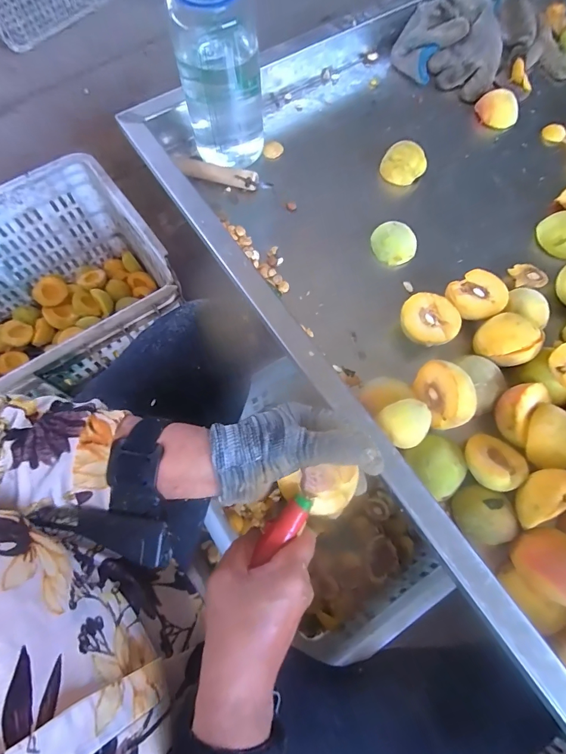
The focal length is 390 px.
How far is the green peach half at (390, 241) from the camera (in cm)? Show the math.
Edges: (369, 243), (417, 243)
Real size ≈ 6.0 cm
Size in pixels = 417 - 369 = 48 px
Depth = focal length × real size / size in pixels = 390 × 6.0 / 48 = 48.8 cm
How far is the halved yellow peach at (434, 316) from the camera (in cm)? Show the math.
Edges: (399, 319), (461, 319)
Real size ≈ 7.0 cm
Size in pixels = 461 - 399 = 62 px
Depth = focal length × real size / size in pixels = 390 × 7.0 / 62 = 44.0 cm
